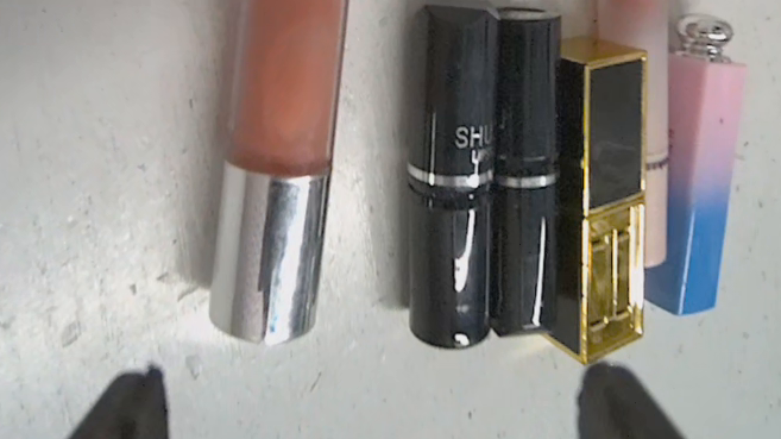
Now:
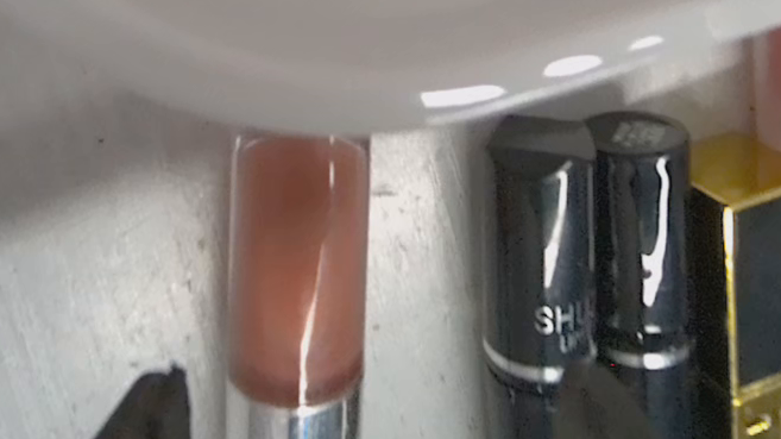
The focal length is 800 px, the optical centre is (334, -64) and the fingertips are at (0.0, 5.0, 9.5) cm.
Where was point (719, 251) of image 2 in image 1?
[578, 102]
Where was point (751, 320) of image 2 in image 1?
[598, 155]
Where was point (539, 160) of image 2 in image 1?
[461, 13]
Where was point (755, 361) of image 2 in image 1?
[599, 188]
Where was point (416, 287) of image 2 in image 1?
[359, 129]
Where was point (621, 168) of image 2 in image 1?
[514, 29]
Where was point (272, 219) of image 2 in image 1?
[274, 31]
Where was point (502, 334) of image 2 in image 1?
[426, 155]
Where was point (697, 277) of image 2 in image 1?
[560, 125]
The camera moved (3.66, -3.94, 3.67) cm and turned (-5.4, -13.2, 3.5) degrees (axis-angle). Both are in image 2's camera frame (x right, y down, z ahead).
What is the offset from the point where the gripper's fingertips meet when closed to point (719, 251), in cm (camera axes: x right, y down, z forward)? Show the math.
Match in image 1: (578, 102)
Lens distortion: small
Without the rotation = (578, 102) rotated by (5.4, 13.2, -3.5) degrees = (802, 15)
Shift in y = 15 - 251 = -236 px
Pixels from centre = 15 - (-64) = 79 px
Depth = (focal length · move down - pixels from centre · move ahead) / shift = (800 · (-3.94) - 79 · 3.67) / (-236) = (-3152 - 289.93) / (-236) = -3441.93 / (-236) = 14.6 cm
Right of the camera ≈ 7.0 cm
Down from the camera ≈ 5.3 cm
From the fingertips = (right, down, depth) - fingertips = (7.0, 5.3, 14.6) - (0.0, 5.0, 9.5) = (7.0, 0.3, 5.1) cm
Between the fingers? no
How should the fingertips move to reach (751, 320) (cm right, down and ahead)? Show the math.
Match in image 1: (598, 155)
Lens distortion: small
Without the rotation = (598, 155) rotated by (5.4, 13.2, -3.5) degrees = (827, 72)
Shift in y = 72 - 320 = -248 px
Pixels from centre = 72 - (-64) = 136 px
Depth = (focal length · move down - pixels from centre · move ahead) / shift = (800 · (-3.94) - 136 · 3.67) / (-248) = (-3152 - 499.12) / (-248) = -3651.12 / (-248) = 14.7 cm
Right of the camera ≈ 7.6 cm
Down from the camera ≈ 6.5 cm
From the fingertips = (right, down, depth) - fingertips = (7.6, 6.5, 14.7) - (0.0, 5.0, 9.5) = (7.6, 1.5, 5.2) cm
Between the fingers? no
